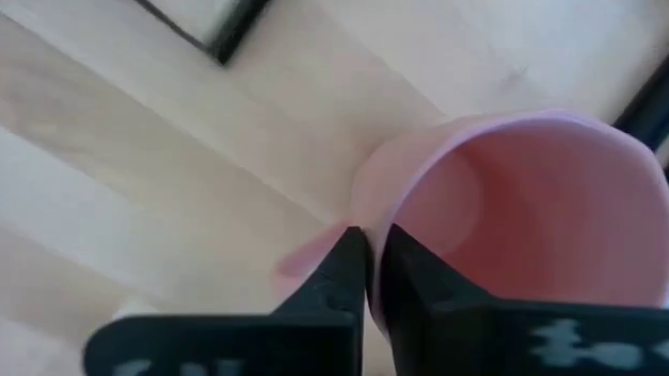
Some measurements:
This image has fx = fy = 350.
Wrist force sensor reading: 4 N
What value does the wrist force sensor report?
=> The wrist force sensor reports 4 N.
Which one is more in the foreground, the surface at x=297, y=356 or the surface at x=40, y=67?
=> The surface at x=297, y=356.
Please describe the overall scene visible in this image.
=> A black gripper is positioned at the rim of a pink cup, which is seen from above with its interior visible. Behind it is a pale, wood-like surface with a blurred background. Some dark objects are partly visible along the upper and right edges.
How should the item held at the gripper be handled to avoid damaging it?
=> Grip the rim gently and keep it steady.
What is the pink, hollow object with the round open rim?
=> It appears to be a cup or mug.
